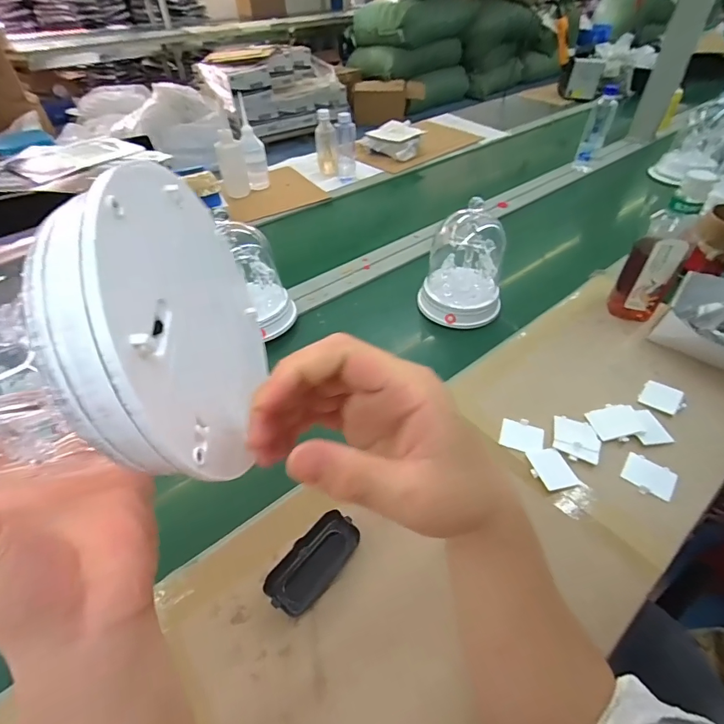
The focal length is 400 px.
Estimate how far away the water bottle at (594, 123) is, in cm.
115.0
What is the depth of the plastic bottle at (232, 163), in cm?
109.6
